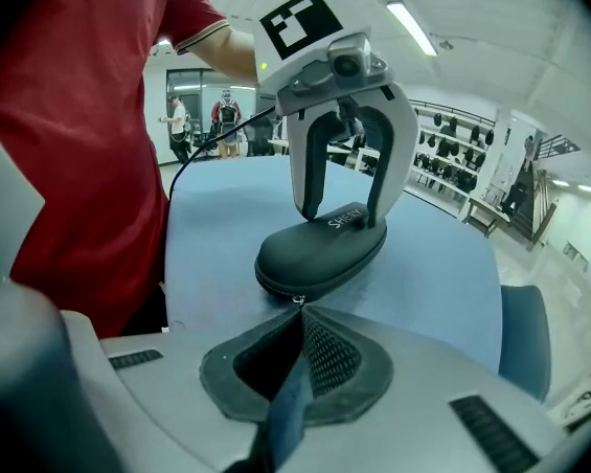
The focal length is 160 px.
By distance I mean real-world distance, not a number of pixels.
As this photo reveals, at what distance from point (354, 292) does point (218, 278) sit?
0.459 ft

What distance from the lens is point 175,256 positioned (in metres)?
0.168

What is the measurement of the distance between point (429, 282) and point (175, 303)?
28.9 cm

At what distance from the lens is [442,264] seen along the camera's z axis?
189 millimetres

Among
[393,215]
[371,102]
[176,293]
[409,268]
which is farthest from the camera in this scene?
[393,215]

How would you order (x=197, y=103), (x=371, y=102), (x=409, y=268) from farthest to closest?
(x=197, y=103), (x=409, y=268), (x=371, y=102)

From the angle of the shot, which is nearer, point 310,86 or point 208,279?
point 310,86

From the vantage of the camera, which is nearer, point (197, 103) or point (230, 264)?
point (230, 264)

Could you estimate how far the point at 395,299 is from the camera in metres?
0.144

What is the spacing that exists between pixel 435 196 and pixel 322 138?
4.085m

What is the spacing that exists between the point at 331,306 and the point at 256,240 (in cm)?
12.3

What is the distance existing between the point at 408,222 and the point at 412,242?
0.080 metres

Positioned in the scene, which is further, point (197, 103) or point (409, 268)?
point (197, 103)

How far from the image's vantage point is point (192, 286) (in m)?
0.141

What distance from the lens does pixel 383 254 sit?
0.201 metres

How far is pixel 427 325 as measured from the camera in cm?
11.7

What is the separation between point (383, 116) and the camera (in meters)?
0.091

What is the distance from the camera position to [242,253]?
183 mm

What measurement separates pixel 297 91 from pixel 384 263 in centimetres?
21.6

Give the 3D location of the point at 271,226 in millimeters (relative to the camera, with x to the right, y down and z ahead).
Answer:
(-36, -15, 233)

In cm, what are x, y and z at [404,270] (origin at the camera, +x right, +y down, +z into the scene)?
(14.3, 4.6, 18.0)

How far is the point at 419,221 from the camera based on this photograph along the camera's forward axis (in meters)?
0.297

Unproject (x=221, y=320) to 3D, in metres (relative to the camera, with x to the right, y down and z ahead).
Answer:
(-0.063, 0.071, 0.119)
